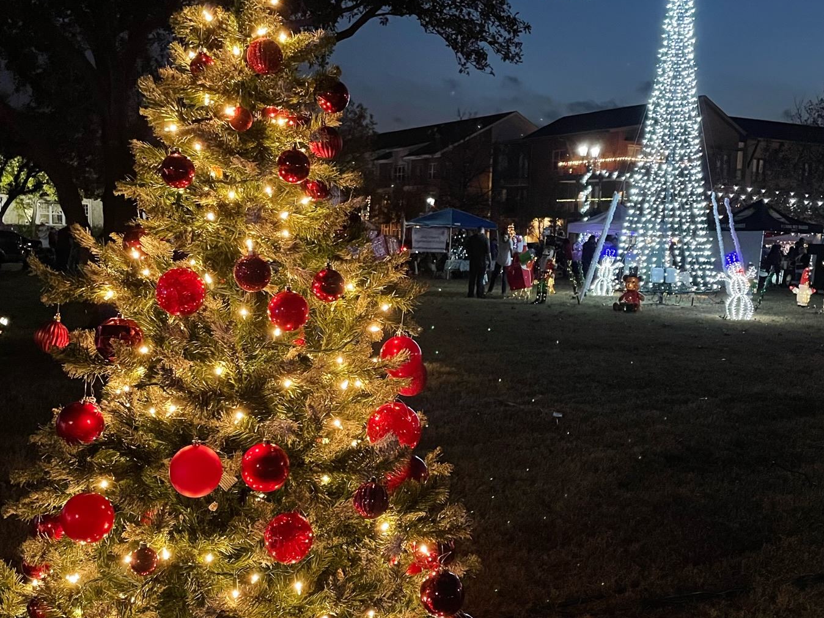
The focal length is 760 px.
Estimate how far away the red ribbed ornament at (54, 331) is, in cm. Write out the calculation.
Edges: (39, 349), (66, 326)
Physical size ≈ 12.2 cm
Apparent size = √((66 − 39)² + (349 − 326)²) = 35 px
Distance from the camera = focal length × physical size / apparent size = 760 × 12.2 / 35 = 264.9 cm
